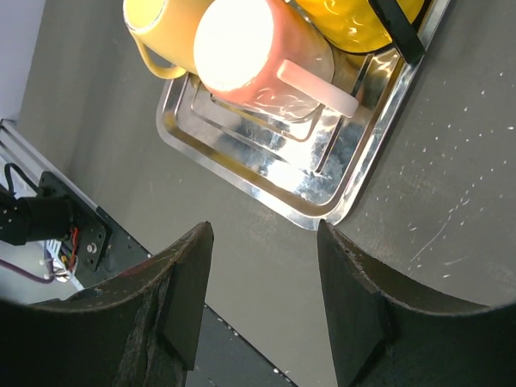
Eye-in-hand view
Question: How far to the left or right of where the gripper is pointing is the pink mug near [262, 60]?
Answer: 0.3cm left

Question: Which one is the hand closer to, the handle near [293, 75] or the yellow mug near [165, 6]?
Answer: the handle

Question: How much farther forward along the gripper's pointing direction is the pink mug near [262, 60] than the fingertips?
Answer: roughly 12.6cm

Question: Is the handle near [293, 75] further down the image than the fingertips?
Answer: no

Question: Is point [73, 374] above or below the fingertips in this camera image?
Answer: below

